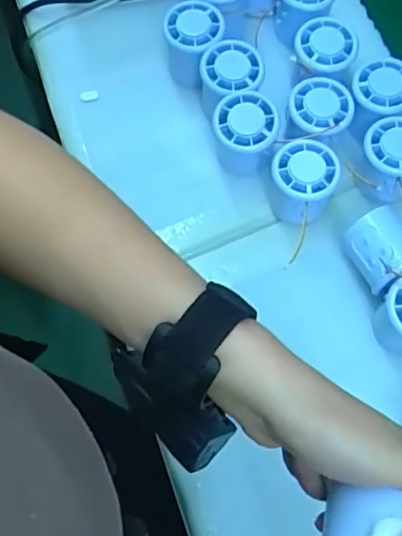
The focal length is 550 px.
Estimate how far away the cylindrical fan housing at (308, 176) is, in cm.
48.4
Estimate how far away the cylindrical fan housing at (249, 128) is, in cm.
49.8
